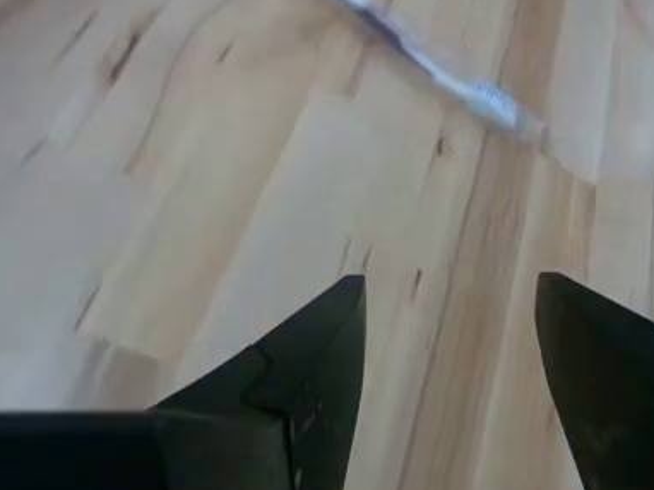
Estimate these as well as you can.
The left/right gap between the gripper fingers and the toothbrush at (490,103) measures 36 millimeters to the right.
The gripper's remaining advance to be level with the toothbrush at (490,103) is 220 millimeters.
